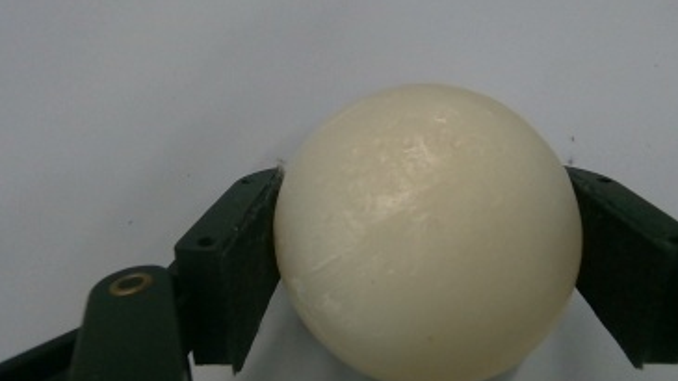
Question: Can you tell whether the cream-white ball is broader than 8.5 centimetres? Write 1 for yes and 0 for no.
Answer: 0

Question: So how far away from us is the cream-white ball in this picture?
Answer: 7.0 centimetres

